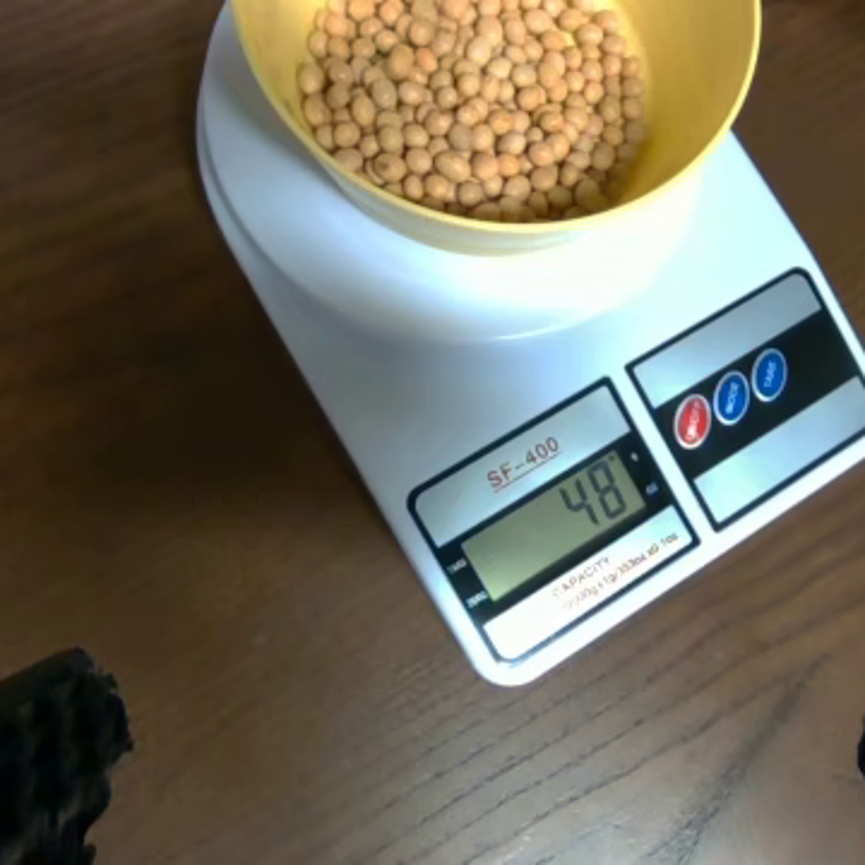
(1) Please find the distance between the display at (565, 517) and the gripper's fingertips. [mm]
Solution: That's about 125 millimetres.
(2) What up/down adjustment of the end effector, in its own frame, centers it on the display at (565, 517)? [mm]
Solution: In the gripper's frame, the vertical correction needed to align with the display at (565, 517) is 45 millimetres down.
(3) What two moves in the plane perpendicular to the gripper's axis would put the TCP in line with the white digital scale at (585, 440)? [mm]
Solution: It's 25 millimetres right and 27 millimetres down in the gripper's frame.
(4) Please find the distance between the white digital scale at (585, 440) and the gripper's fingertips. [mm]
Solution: That's about 132 millimetres.
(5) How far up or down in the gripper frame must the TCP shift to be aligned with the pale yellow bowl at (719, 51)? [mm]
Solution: The up/down offset of the pale yellow bowl at (719, 51) from the tool axis, in gripper coordinates, is 73 millimetres up.
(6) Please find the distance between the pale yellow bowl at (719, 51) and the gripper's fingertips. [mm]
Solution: That's about 164 millimetres.
